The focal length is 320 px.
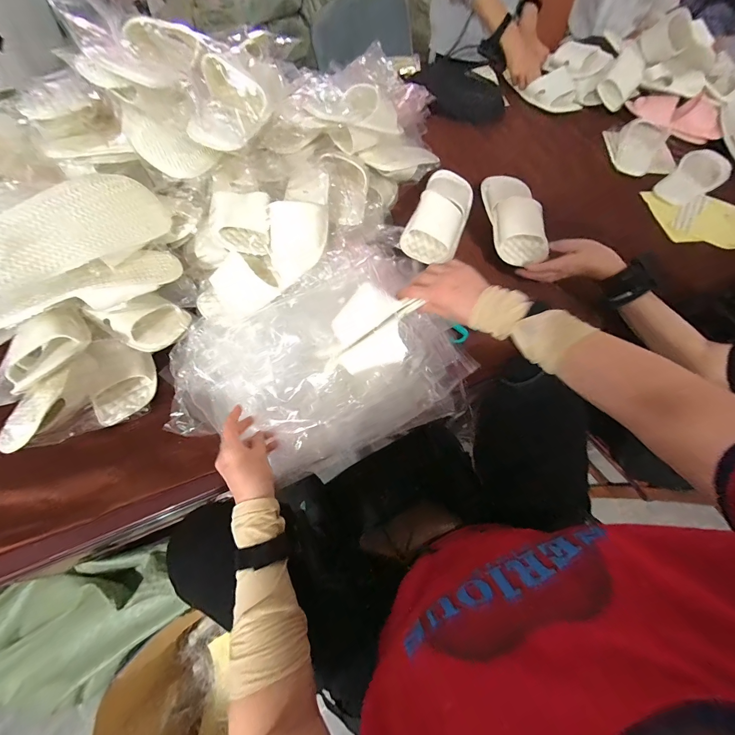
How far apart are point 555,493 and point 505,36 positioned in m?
1.219

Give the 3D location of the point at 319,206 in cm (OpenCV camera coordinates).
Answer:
(-8.3, -27.7, 54.5)

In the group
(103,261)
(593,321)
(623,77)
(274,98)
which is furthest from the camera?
(623,77)

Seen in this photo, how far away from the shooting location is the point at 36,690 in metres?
0.692

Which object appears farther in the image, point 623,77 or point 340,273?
point 623,77

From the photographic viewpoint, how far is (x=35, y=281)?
1.451 ft

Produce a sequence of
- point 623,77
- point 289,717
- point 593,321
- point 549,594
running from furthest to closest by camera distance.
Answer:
1. point 623,77
2. point 593,321
3. point 289,717
4. point 549,594

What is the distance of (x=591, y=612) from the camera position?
21.1 cm

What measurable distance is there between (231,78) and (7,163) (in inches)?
16.10

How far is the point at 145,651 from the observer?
782 millimetres

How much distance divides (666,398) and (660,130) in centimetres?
95.1

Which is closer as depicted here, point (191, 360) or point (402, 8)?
point (191, 360)

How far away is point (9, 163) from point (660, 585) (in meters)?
0.993

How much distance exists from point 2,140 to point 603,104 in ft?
4.512

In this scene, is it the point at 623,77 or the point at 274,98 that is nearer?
the point at 274,98

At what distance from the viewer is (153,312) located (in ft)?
1.742

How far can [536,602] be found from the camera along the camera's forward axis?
23.7cm

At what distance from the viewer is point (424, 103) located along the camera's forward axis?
791 mm

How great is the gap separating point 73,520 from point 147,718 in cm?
63.5

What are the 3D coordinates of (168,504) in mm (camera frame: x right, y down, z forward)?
(-361, 249, 574)

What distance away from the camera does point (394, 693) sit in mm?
229

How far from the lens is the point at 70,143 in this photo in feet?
1.679

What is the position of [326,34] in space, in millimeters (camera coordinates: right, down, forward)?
(-174, -1411, 1341)
